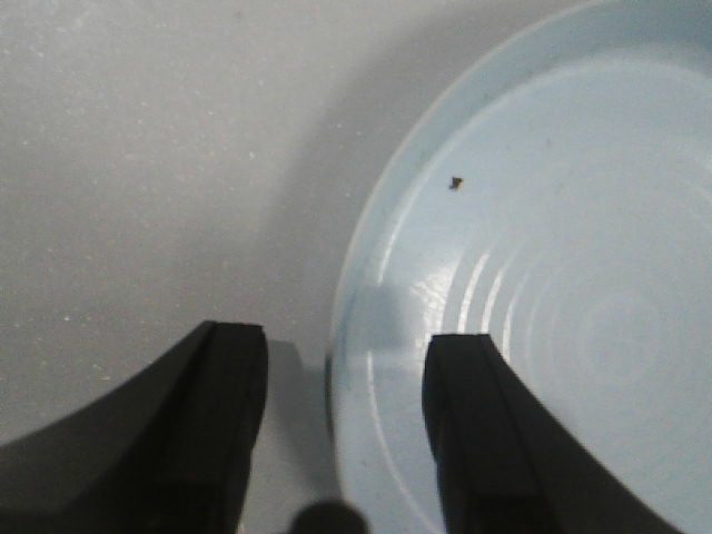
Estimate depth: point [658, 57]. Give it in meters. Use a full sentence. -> Point [658, 57] is at a depth of 0.153 m.
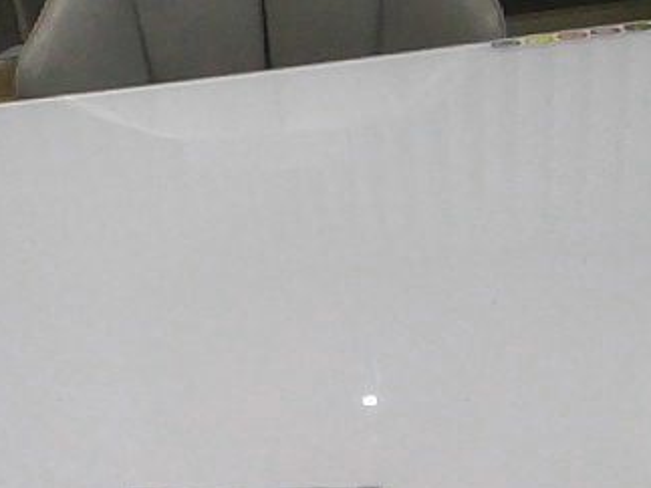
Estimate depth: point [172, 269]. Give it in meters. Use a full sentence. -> Point [172, 269] is at a depth of 0.562 m.
